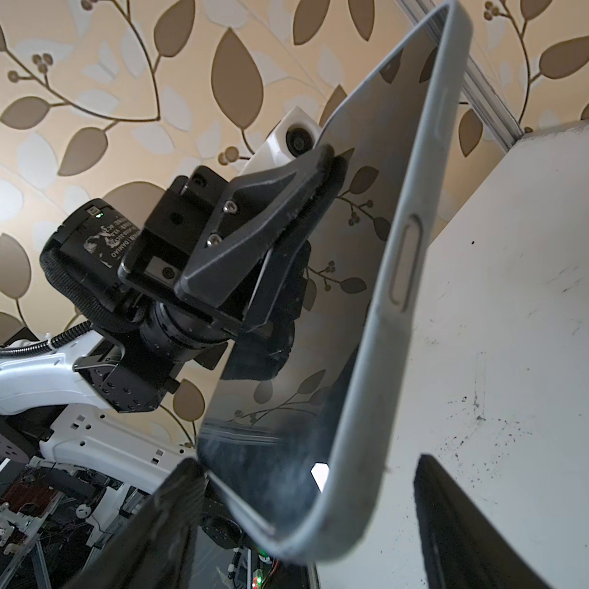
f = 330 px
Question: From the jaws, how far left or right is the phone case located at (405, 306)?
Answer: 2.0 centimeters to the right

